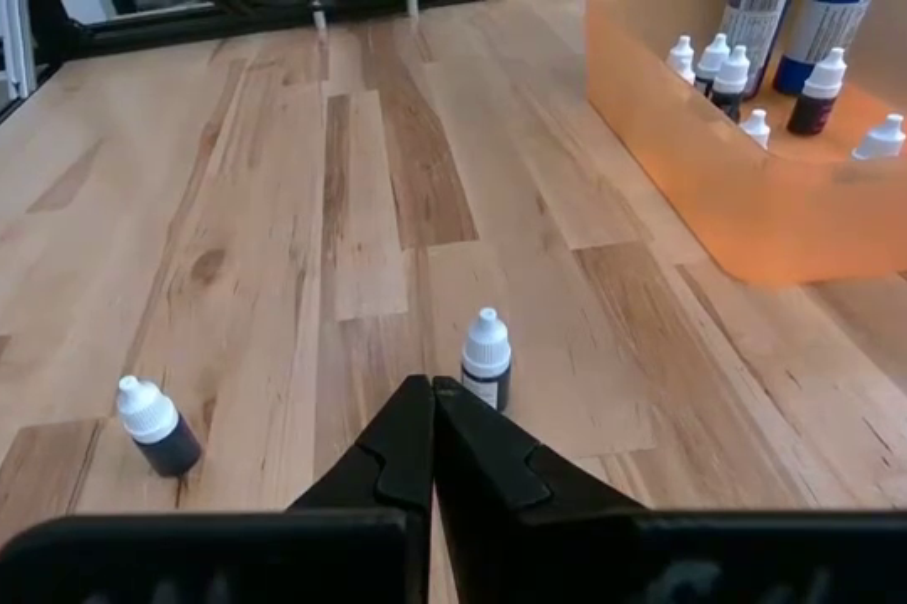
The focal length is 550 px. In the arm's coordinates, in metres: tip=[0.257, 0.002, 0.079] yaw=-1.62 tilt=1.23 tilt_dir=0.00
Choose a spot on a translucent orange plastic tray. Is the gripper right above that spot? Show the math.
Translucent orange plastic tray: at (778, 235)
Where the gripper would land: (453, 592)
Gap right in the picture ≈ 0.155 m
Gap up in the picture ≈ 0.128 m
Picture right, in the arm's axes = (cos(yaw), sin(yaw)) = (cos(-1.62), sin(-1.62)) = (-0.049, -0.999)
Picture up, in the arm's axes = (-sin(yaw), cos(yaw)) = (0.999, -0.049)
Move = gap right * picture right + gap up * picture up = 0.155 * (-0.049, -0.999) + 0.128 * (0.999, -0.049) = (0.120, -0.161) m
New position = tip + move = (0.257, 0.002) + (0.120, -0.161) = (0.377, -0.159) m
Distance to move = sqrt(0.120^2 + (-0.161)^2) = 0.201 m
Lined up (within 0.02 m)? 0.201 >= 0.02, so no
